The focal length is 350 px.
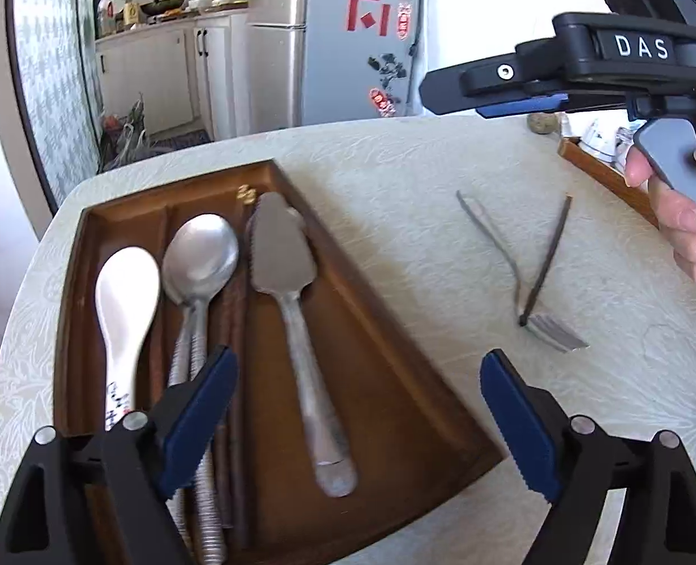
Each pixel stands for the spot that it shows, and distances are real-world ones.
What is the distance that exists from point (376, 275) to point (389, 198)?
0.331 ft

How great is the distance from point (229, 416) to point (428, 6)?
1.112 metres

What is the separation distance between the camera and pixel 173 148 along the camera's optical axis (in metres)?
1.655

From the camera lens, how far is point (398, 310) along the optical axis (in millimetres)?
207

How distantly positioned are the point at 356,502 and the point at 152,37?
214.9cm

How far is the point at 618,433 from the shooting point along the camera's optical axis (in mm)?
141

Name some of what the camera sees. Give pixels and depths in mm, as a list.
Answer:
- metal spoon (198, 267): 193 mm
- serrated metal cake server (291, 301): 185 mm
- table (416, 176): 331 mm
- fork (554, 333): 197 mm
- brown wooden tray (405, 426): 147 mm
- single dark chopstick (546, 261): 242 mm

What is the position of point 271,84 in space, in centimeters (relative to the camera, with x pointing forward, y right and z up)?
(86.4, -22.4, 56.4)

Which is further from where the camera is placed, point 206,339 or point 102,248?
point 102,248

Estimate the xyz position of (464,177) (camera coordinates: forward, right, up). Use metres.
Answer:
(0.339, 0.122, 0.109)

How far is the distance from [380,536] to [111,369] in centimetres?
14.2

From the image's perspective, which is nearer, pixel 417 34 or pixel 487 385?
pixel 487 385

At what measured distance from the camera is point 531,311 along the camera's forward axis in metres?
0.209

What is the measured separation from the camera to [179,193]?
0.840 ft

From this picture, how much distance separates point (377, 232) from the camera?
26.1 cm

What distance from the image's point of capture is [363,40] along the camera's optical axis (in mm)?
771

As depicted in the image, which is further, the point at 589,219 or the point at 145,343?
the point at 589,219

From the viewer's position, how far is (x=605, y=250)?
26.4 cm
